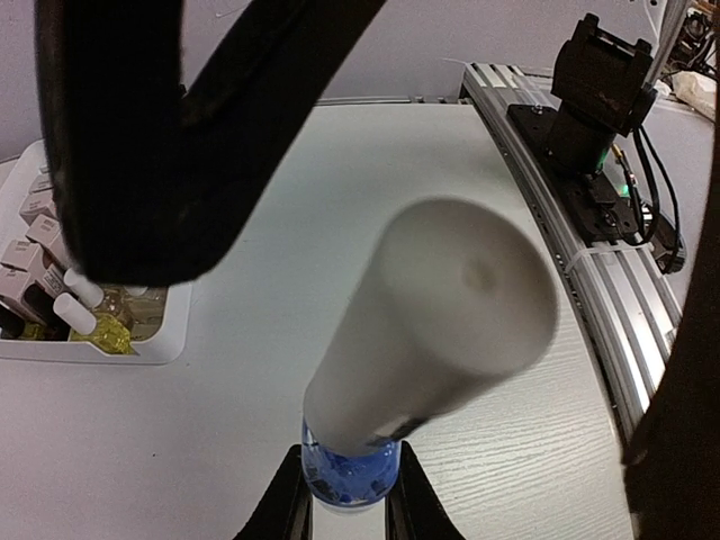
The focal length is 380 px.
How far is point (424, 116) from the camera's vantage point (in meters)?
0.408

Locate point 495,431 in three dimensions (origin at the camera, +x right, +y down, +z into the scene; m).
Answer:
(0.093, 0.107, 0.217)

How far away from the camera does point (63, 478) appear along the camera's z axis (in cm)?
18.7

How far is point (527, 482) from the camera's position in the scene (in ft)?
0.644

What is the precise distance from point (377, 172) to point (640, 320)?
10.53 inches

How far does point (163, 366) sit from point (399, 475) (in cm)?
22.0

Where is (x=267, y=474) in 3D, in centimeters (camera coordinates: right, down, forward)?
(-4.9, 12.7, 20.3)

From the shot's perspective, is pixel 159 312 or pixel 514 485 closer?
pixel 514 485

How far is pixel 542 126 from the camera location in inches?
14.69

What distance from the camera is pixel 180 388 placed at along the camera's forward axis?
233mm

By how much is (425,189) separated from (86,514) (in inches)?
14.81

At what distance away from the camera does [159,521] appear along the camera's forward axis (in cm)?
18.0

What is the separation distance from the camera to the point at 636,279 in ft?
0.876

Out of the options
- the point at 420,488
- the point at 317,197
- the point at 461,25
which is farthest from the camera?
the point at 461,25

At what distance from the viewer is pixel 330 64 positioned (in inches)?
1.56

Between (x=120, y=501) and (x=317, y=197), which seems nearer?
(x=120, y=501)

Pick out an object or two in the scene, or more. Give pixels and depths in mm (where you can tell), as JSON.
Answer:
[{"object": "small blue polish bottle", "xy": [349, 473], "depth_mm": 61}, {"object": "aluminium rail", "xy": [597, 259], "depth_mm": 279}, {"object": "tall white cap", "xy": [439, 326]}]

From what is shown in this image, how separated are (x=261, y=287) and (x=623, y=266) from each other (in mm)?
304
